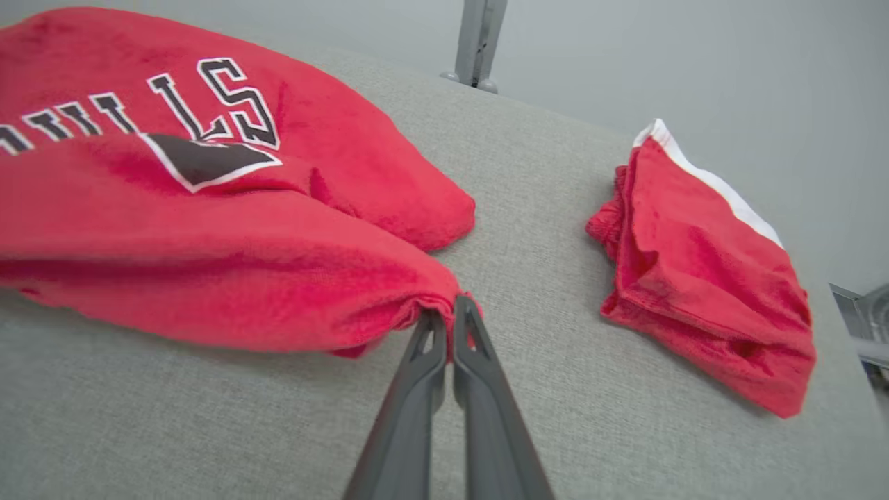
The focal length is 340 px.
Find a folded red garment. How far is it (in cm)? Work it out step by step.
Pixel: (701, 271)
Opposite edges: (604, 202), (811, 321)
Span in the image = √((811 − 604)² + (321 − 202)²) = 239 px
Real span ≈ 14.9 cm
Distance = focal length × real span / span in the image = 340 × 14.9 / 239 = 21.2 cm
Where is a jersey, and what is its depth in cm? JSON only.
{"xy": [208, 229], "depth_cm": 12.8}
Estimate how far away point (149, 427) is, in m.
0.154
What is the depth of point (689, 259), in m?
0.202
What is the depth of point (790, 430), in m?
0.188
